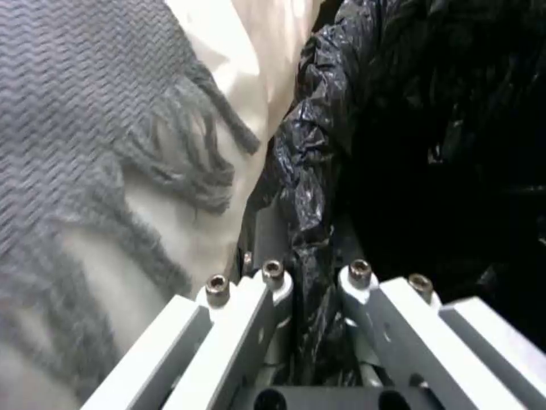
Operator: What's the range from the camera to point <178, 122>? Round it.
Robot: 22cm
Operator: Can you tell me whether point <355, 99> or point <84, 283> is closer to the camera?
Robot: point <355, 99>
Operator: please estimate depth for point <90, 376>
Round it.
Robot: 15cm
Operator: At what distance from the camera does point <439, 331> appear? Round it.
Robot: 7cm
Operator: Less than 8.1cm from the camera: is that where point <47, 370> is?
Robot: nope
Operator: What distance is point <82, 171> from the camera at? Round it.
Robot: 16cm
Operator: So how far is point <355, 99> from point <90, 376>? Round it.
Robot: 17cm
